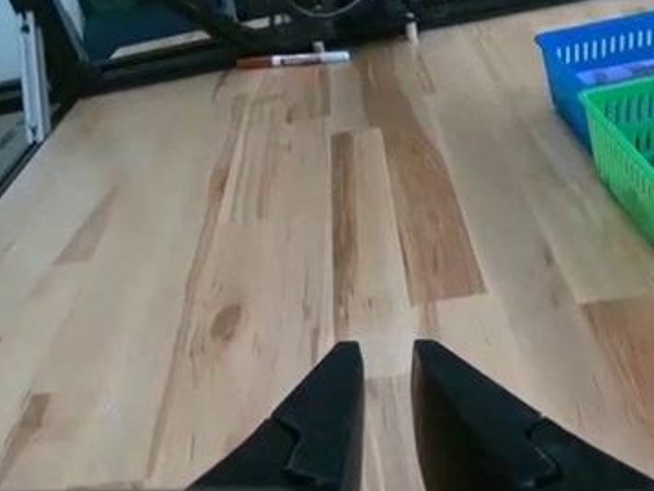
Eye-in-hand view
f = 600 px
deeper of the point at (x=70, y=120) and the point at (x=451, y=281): point at (x=70, y=120)
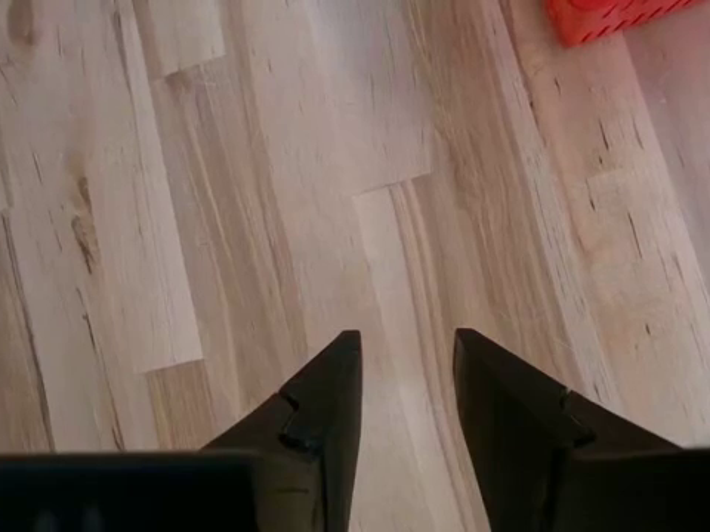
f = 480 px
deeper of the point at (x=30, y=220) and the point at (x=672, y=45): point at (x=30, y=220)
